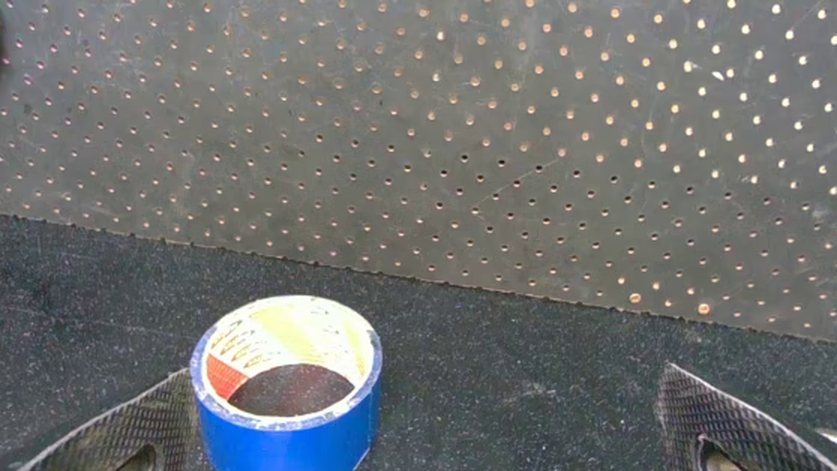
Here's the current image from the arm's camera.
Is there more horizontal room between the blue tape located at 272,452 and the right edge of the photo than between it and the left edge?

yes

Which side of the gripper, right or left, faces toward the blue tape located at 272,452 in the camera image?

left

